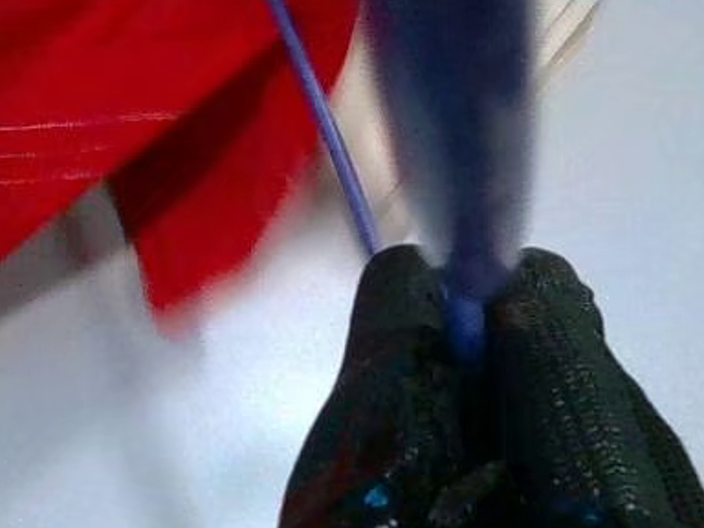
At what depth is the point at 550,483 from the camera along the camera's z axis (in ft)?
0.194

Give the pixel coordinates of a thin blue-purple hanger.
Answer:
[444,37]

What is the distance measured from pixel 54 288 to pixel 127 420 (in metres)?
0.045

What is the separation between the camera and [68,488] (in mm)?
193

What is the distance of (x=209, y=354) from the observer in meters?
0.220

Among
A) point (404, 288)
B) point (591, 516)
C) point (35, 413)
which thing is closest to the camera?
point (591, 516)

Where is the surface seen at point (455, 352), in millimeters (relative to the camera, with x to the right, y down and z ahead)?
(11, 9, 76)

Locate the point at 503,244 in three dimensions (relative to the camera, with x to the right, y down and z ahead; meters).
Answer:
(0.015, -0.002, 0.074)

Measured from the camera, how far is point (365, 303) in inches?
3.26

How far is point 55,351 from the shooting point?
0.690 ft

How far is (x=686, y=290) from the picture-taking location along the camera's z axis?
297 mm

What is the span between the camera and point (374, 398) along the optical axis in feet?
0.219

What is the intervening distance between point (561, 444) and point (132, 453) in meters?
0.162

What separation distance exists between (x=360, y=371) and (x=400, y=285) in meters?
0.014

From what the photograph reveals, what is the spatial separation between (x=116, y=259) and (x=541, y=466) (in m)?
0.191

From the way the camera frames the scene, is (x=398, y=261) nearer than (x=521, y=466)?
No

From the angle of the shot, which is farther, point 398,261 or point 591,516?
point 398,261

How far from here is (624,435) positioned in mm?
61
